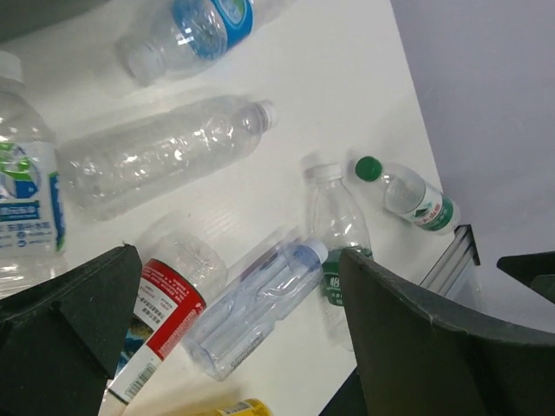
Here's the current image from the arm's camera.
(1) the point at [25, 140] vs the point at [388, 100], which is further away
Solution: The point at [388, 100].
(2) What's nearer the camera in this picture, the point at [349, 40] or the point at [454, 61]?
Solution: The point at [349, 40].
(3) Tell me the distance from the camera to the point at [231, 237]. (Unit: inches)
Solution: 15.3 inches.
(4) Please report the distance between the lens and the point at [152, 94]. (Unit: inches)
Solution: 13.2 inches.
